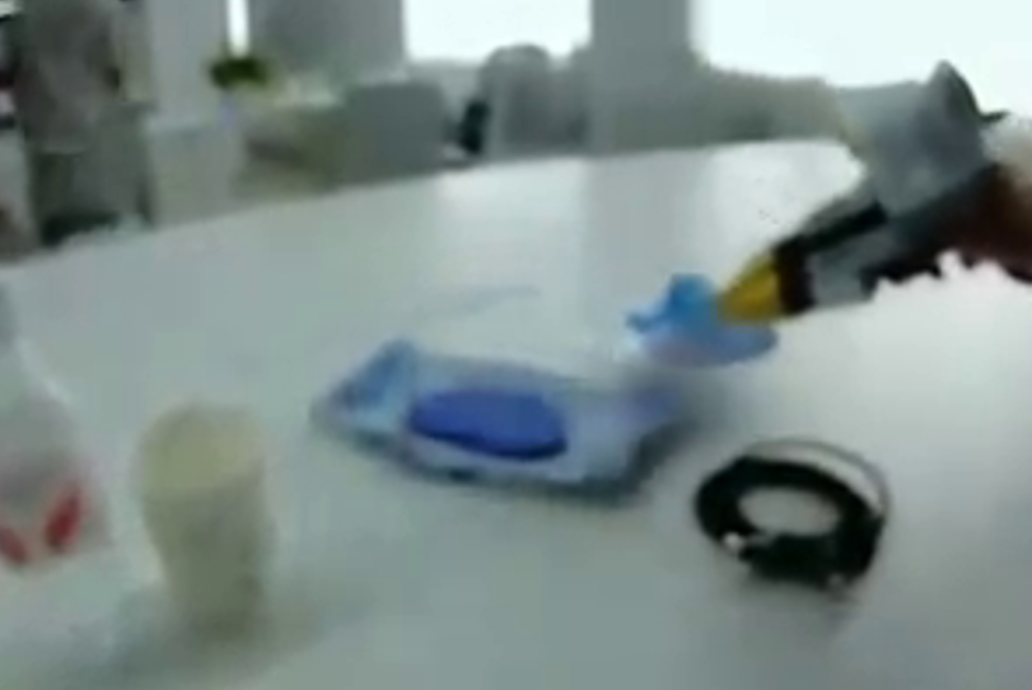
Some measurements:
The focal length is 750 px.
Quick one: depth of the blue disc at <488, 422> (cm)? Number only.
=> 46.3
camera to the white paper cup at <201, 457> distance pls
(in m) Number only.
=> 0.307
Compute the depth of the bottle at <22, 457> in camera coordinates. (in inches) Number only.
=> 9.8
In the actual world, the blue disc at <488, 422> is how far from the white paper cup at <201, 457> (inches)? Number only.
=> 8.0
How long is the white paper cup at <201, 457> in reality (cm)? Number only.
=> 10.4
